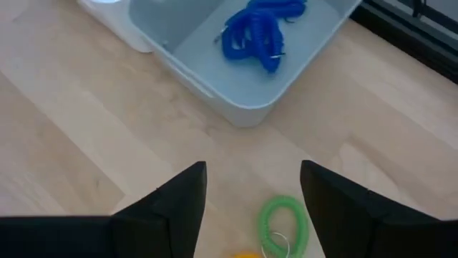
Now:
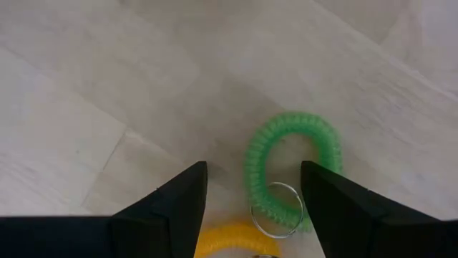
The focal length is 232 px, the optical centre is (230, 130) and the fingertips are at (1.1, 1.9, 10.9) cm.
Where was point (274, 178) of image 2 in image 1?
[274, 230]
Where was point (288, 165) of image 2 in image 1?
[281, 223]
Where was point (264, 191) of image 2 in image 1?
[268, 236]
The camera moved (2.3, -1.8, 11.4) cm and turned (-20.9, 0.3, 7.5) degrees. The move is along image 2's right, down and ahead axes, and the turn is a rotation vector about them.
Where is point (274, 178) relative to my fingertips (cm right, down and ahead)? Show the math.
Same point in image 1: (274, 230)
Lens distortion: small
With the camera's turn undone = (274, 230) rotated by (20.9, -0.3, -7.5) degrees = (276, 134)
Parallax in y = 134 - 178 = -44 px
Pixels from centre = 134 - 130 = 4 px
Depth = (focal length * move down - pixels from centre * move ahead) / parallax = (232 * (-1.8) - 4 * 11.4) / (-44) = (-417.6 - 45.6) / (-44) = -463.2 / (-44) = 10.5 cm
Right of the camera = (x - centre x) * depth / focal length = (274 - 230) * 10.5 / 232 = 2.0 cm
Down from the camera = (y - centre y) * depth / focal length = (178 - 130) * 10.5 / 232 = 2.2 cm
Offset = (right, down, depth) - fingertips = (2.0, 2.2, 10.5) - (1.1, 1.9, 10.9) = (0.9, 0.3, -0.4) cm
Would the fingertips close on that exact spot? yes
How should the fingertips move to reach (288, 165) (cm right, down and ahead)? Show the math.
Same point in image 1: (281, 223)
Lens distortion: small
With the camera's turn undone = (281, 223) rotated by (20.9, -0.3, -7.5) degrees = (282, 127)
Parallax in y = 127 - 165 = -38 px
Pixels from centre = 127 - 130 = -3 px
Depth = (focal length * move down - pixels from centre * move ahead) / parallax = (232 * (-1.8) - (-3) * 11.4) / (-38) = (-417.6 - (-34.2)) / (-38) = -383.4 / (-38) = 10.1 cm
Right of the camera = (x - centre x) * depth / focal length = (288 - 230) * 10.1 / 232 = 2.5 cm
Down from the camera = (y - centre y) * depth / focal length = (165 - 130) * 10.1 / 232 = 1.5 cm
Offset = (right, down, depth) - fingertips = (2.5, 1.5, 10.1) - (1.1, 1.9, 10.9) = (1.4, -0.4, -0.8) cm
Would the fingertips close on that exact spot? yes
